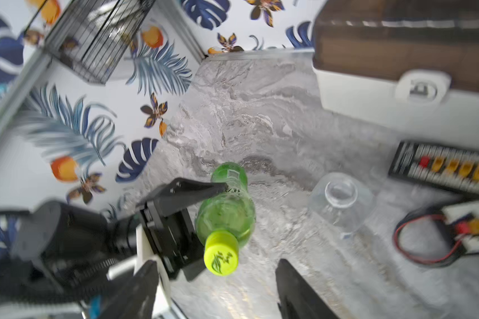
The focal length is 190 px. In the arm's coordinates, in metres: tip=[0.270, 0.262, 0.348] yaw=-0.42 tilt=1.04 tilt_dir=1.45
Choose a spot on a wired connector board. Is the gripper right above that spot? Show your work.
Wired connector board: pixel (436, 165)
Where the gripper would land: (297, 275)
Error right in the image ≈ 0.244 m
Error up in the image ≈ 0.147 m
Image right, in the arm's axes = (cos(yaw), sin(yaw)) = (cos(-0.42), sin(-0.42)) = (0.913, -0.408)
Image up, in the arm's axes = (-sin(yaw), cos(yaw)) = (0.408, 0.913)
Move = error right × image right + error up × image up = 0.244 × (0.913, -0.408) + 0.147 × (0.408, 0.913) = (0.283, 0.035) m
Target = tip + move = (0.270, 0.262) + (0.283, 0.035) = (0.553, 0.297) m
Distance to move = √(0.283² + 0.035²) = 0.285 m
Lined up (within 0.02 m)? 0.285 ≥ 0.02, so no
